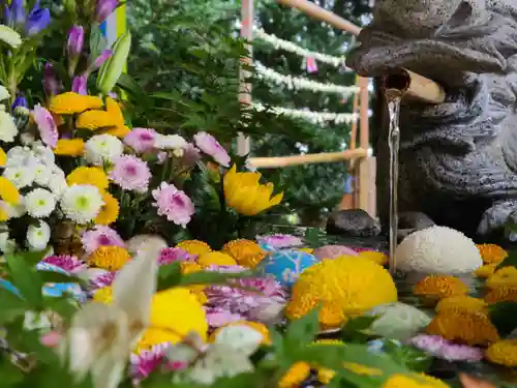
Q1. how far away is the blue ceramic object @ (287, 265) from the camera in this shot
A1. 164.6 centimeters

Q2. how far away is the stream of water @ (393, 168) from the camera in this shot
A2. 196.2 centimeters

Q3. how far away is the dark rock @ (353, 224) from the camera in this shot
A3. 228.8 centimeters

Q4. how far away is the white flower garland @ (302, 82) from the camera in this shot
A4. 435.7 centimeters

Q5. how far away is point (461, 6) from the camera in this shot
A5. 204.3 centimeters

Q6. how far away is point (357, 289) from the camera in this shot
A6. 151.6 centimeters

